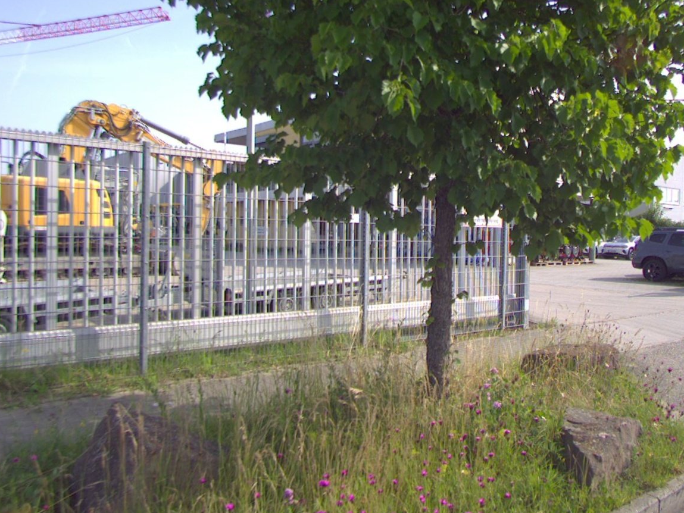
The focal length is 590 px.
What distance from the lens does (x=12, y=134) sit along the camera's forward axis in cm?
508

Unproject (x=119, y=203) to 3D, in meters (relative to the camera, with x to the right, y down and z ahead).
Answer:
(-2.06, -0.48, 5.65)

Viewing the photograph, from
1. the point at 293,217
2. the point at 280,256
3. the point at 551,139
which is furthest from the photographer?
the point at 280,256

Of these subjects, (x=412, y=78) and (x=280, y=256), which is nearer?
(x=412, y=78)

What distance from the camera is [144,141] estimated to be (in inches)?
227

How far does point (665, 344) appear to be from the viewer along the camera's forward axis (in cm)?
744

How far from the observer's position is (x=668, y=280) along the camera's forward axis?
690 inches

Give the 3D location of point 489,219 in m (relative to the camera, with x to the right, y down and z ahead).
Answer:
(0.75, -0.18, 2.95)

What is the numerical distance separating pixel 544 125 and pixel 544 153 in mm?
202

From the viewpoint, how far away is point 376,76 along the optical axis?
263 cm

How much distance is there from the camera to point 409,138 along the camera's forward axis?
2.80 meters

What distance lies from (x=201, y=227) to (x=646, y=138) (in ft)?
14.0

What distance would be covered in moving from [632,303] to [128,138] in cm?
1025

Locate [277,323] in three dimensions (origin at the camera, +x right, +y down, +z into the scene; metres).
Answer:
(-0.70, 0.70, 6.55)

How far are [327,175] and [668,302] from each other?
11.4 meters

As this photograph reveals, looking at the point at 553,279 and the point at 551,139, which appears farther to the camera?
the point at 553,279

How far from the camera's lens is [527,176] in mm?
2713

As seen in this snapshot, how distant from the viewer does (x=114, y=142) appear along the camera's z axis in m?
5.53

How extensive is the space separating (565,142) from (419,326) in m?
5.81

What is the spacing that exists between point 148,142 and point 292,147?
3016mm

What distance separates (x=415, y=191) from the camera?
3432 mm

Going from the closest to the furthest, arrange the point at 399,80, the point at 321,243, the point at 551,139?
the point at 399,80 → the point at 551,139 → the point at 321,243

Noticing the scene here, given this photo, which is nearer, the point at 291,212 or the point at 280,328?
the point at 291,212
